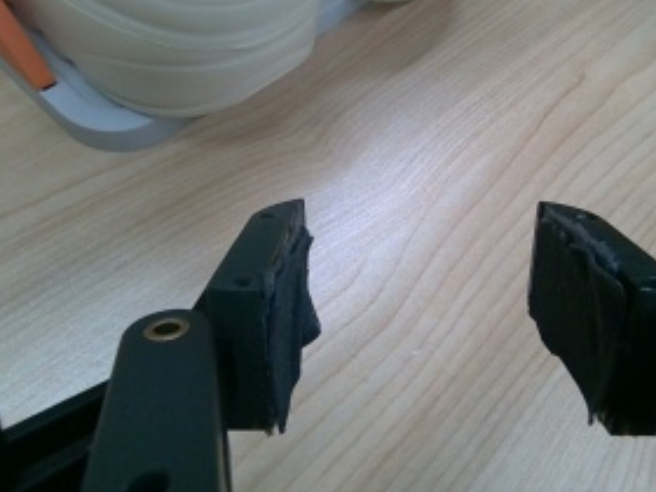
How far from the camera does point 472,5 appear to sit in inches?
9.71

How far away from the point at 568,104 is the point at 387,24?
93 mm

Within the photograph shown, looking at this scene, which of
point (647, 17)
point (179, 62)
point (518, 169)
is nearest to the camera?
point (179, 62)

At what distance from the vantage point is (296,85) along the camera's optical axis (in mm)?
208

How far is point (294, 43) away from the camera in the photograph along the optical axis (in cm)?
16.6

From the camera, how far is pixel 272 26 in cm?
15.2

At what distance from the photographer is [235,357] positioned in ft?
0.249

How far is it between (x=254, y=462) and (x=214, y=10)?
128 millimetres

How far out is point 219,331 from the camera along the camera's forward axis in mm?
75

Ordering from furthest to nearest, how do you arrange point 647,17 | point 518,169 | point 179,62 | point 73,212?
point 647,17 > point 518,169 > point 73,212 > point 179,62

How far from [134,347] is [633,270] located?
70mm

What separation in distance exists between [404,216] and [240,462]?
0.330 feet

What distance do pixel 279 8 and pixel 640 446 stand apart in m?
0.190

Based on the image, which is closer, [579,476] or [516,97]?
[579,476]

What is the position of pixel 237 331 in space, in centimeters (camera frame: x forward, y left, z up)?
(7.5, 1.3, -1.2)

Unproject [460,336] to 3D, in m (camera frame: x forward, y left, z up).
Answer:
(0.178, -0.047, -0.032)

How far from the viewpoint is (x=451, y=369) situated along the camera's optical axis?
0.172 meters

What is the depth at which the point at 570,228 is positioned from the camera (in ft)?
0.277

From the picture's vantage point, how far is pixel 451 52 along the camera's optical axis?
0.231 metres

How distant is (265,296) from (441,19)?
0.693 ft

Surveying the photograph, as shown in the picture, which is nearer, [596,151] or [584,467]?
[584,467]

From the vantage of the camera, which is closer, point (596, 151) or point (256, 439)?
point (256, 439)

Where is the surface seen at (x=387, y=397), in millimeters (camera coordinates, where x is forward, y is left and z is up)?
(165, -20, -49)
